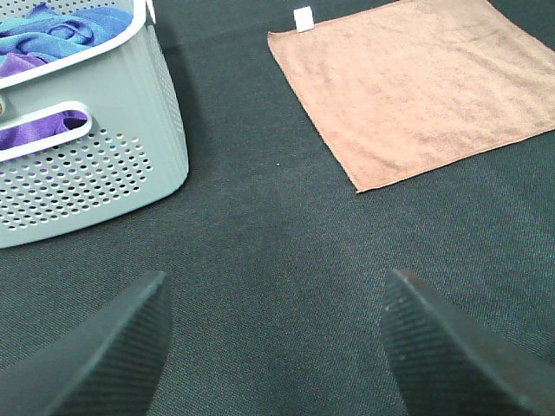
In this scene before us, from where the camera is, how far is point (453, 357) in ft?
0.264

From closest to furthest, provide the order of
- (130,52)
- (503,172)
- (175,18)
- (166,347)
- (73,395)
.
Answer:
1. (73,395)
2. (166,347)
3. (130,52)
4. (503,172)
5. (175,18)

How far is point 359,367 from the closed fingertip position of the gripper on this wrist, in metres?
0.247

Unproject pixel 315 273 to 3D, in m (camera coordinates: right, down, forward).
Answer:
(0.036, 0.077, 0.391)

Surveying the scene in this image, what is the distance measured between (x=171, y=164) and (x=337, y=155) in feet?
0.602

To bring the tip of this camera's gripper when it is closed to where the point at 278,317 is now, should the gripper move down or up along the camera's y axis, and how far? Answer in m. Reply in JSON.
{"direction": "down", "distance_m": 0.078}

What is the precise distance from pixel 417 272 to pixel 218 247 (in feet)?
0.610

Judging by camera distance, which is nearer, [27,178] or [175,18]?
[27,178]

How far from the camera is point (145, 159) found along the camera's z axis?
410 mm

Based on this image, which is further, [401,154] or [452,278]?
[401,154]

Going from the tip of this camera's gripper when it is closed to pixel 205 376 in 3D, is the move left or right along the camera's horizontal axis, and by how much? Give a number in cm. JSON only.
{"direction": "left", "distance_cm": 5.6}

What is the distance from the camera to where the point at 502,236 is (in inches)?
15.73

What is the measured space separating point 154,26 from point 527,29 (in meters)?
0.558

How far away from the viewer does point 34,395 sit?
0.206ft

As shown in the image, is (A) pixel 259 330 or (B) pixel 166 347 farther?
(A) pixel 259 330

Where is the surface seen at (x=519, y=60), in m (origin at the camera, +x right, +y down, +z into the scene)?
(0.315, -0.167, 0.561)

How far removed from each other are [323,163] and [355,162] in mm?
35

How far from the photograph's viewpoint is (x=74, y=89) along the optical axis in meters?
0.340

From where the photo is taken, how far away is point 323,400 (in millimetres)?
321

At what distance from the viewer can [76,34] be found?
528 millimetres

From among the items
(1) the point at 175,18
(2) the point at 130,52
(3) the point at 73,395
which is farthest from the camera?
(1) the point at 175,18

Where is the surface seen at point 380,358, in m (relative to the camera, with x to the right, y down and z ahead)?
(0.082, 0.133, 0.337)

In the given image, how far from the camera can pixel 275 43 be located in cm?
63.8

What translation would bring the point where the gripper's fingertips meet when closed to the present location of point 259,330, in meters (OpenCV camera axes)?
(-0.014, 0.087, 0.240)

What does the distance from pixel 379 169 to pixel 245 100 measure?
20.3 cm

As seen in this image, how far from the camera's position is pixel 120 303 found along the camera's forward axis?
9.6cm

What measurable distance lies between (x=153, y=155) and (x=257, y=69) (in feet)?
0.819
